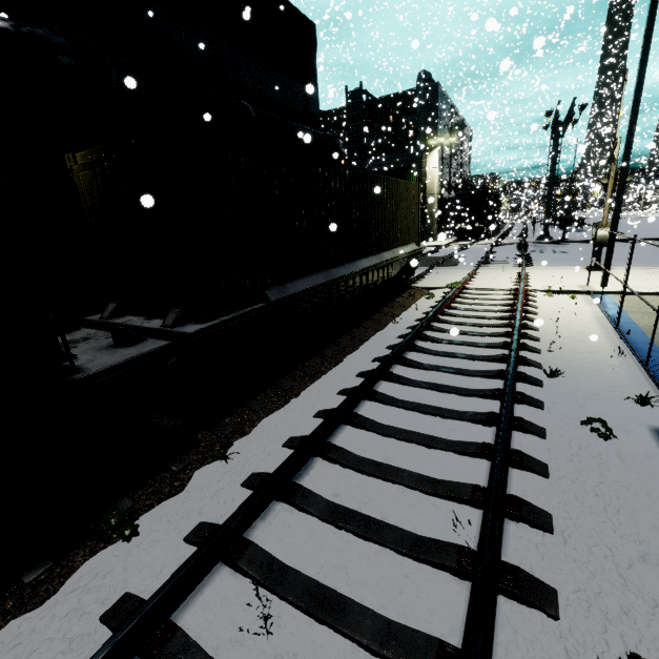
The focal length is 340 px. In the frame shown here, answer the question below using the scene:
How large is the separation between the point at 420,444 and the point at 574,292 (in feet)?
34.6

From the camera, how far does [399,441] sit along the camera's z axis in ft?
14.5

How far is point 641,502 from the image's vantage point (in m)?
3.36

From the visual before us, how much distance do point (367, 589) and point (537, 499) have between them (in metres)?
1.93

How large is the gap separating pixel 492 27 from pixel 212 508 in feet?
21.4

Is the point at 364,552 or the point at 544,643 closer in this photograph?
the point at 544,643

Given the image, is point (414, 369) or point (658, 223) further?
point (658, 223)

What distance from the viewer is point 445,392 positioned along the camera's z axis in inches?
218

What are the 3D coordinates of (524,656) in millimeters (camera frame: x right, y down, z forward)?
(1279, 2142, 2182)

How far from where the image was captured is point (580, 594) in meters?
2.54

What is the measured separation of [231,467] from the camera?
4.29m

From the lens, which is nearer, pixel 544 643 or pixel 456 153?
pixel 544 643

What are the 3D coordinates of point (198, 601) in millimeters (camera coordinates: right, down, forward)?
(-1036, 2151, 2644)

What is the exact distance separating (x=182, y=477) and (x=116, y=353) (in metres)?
1.72

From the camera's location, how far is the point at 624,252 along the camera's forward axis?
20.8 meters

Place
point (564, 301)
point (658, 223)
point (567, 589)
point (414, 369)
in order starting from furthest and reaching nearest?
point (658, 223) → point (564, 301) → point (414, 369) → point (567, 589)

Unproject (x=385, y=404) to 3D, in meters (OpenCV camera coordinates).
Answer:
(0.88, 1.18, 5.29)

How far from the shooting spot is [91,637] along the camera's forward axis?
8.13 ft

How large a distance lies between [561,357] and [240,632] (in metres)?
6.94

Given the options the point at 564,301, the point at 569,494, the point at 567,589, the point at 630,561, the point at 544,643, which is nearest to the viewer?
the point at 544,643

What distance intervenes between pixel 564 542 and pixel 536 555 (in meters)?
0.32

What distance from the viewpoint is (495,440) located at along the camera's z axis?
410 centimetres

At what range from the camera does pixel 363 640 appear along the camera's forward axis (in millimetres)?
2298
